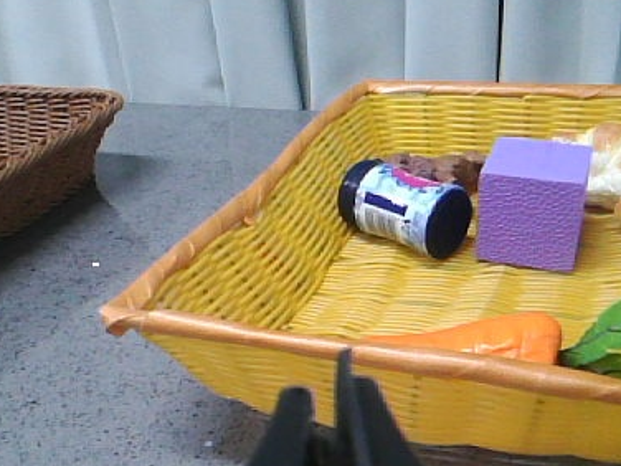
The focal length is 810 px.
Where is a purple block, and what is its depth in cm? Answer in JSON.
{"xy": [530, 180], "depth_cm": 47.0}
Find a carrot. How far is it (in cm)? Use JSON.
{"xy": [524, 334], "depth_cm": 35.7}
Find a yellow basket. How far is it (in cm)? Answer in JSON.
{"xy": [256, 301], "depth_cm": 44.1}
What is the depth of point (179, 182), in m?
0.672
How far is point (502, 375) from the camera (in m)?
0.292
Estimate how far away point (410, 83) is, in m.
0.641
